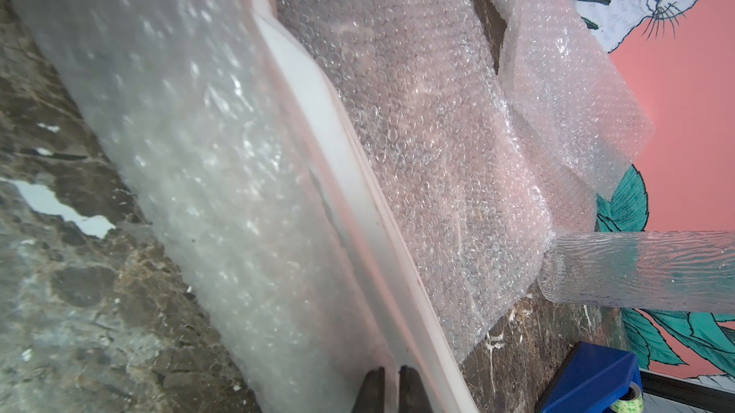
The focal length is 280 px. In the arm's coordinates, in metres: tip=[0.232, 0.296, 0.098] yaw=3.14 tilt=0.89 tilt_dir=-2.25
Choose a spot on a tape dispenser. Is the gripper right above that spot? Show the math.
Tape dispenser: pixel (584, 392)
Where the gripper would land: (303, 341)
Error right in the image ~ 0.316 m
Error up in the image ~ -0.081 m
Image right, in the arm's axes = (cos(yaw), sin(yaw)) = (cos(3.14), sin(3.14)) = (-1.000, 0.002)
Image up, in the arm's axes = (-sin(yaw), cos(yaw)) = (-0.002, -1.000)
Move = error right * image right + error up * image up = 0.316 * (-1.000, 0.002) + (-0.081) * (-0.002, -1.000) = (-0.316, 0.082) m
Target = tip + move = (0.232, 0.296) + (-0.316, 0.082) = (-0.084, 0.378) m
Distance to move = sqrt((-0.316)**2 + 0.082**2) = 0.326 m
Lined up (within 0.02 m)? 0.326 >= 0.02, so no
